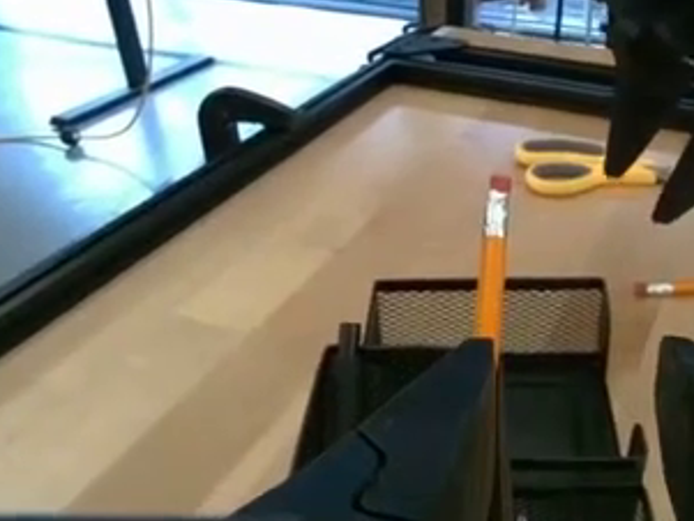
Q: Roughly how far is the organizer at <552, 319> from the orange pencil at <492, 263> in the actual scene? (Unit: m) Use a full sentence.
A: The orange pencil at <492, 263> lies at a distance from the organizer at <552, 319> of about 0.133 m.
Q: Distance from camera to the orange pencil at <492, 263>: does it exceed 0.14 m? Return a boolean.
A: True
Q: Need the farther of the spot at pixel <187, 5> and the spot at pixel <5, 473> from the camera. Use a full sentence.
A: Comparing how far the spot at pixel <187, 5> and the spot at pixel <5, 473> are from the camera, the farther is the spot at pixel <187, 5>.
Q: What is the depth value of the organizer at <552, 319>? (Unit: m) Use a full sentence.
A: The organizer at <552, 319> lies at roughly 0.340 m from the camera.
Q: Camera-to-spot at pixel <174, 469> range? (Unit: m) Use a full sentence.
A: The range from the camera to the spot at pixel <174, 469> is 0.329 m.
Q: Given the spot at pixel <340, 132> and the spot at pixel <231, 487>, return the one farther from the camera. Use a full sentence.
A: Seen from the camera, of the spot at pixel <340, 132> and the spot at pixel <231, 487> the further one is the spot at pixel <340, 132>.
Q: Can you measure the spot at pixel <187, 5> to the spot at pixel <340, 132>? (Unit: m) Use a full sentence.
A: The actual distance between the spot at pixel <187, 5> and the spot at pixel <340, 132> is close to 3.538 m.
